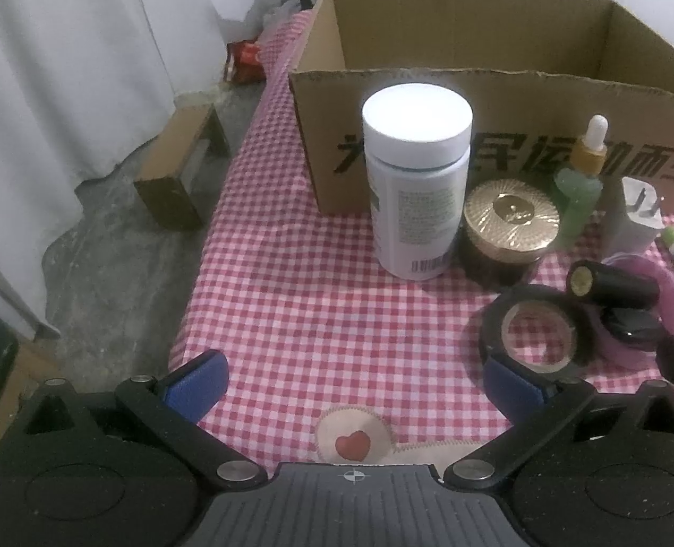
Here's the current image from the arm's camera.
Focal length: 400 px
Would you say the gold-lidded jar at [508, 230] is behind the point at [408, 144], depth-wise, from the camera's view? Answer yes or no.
Yes

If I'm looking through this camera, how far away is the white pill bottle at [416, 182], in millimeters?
About 178 mm

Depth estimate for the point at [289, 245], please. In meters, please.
About 0.274 m

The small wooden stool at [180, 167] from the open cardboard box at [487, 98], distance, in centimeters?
About 78.9 cm

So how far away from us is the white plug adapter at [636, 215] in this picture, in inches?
About 7.7 in

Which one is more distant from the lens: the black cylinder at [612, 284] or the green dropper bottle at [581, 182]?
The green dropper bottle

